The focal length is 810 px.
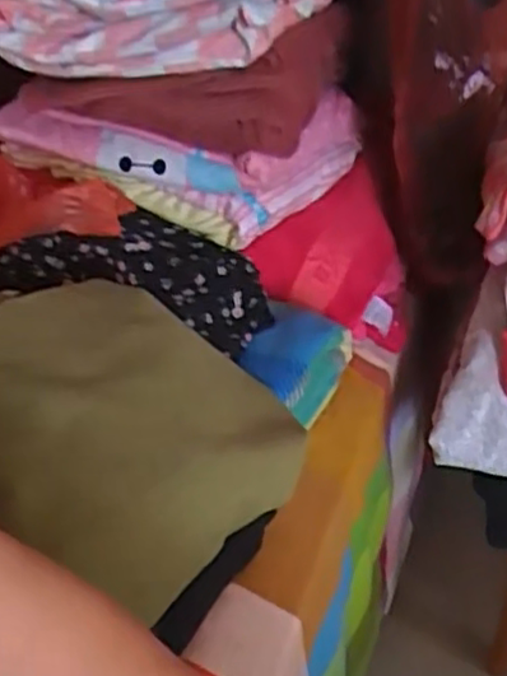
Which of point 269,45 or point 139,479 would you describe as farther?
point 269,45

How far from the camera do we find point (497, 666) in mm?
1116

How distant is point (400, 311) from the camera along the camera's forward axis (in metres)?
0.898

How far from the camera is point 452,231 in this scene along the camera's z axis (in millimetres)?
909

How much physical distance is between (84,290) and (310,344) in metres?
0.210

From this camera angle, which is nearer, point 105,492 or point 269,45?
point 105,492

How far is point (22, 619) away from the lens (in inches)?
12.47

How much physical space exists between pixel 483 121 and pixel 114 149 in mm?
374

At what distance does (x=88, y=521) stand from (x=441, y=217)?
0.575m

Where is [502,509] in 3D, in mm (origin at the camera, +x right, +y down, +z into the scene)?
(247, 172, 791)

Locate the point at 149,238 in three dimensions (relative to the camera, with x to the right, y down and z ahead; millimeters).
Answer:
(-102, -95, 805)

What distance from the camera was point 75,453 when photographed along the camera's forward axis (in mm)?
499

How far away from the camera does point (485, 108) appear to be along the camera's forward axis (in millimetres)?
789

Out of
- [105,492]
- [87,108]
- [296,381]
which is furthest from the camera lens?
[87,108]

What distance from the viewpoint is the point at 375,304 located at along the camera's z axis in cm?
86.0

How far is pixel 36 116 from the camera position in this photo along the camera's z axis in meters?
0.939

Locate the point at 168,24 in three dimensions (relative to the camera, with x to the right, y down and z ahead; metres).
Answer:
(-0.080, -0.289, 0.794)

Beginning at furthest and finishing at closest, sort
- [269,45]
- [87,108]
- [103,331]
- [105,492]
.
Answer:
[87,108]
[269,45]
[103,331]
[105,492]

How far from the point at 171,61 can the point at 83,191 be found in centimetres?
17.0

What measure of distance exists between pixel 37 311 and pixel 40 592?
1.072ft

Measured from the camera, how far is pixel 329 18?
0.857 m

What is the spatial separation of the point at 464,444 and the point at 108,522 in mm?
394
